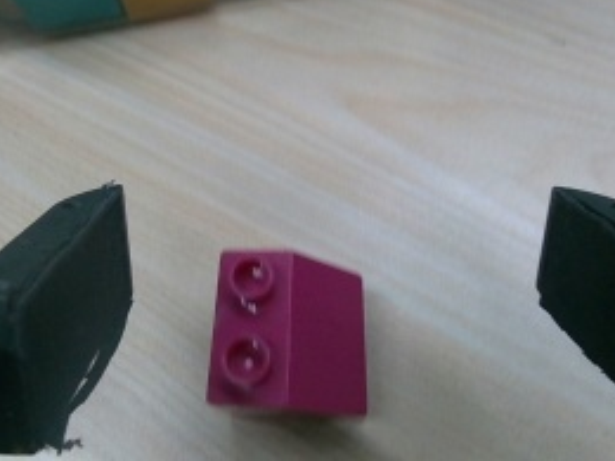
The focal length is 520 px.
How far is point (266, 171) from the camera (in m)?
0.16
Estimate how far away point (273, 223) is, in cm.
14.8
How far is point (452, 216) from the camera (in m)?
0.14
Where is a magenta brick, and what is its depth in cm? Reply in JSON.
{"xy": [292, 334], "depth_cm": 10.3}
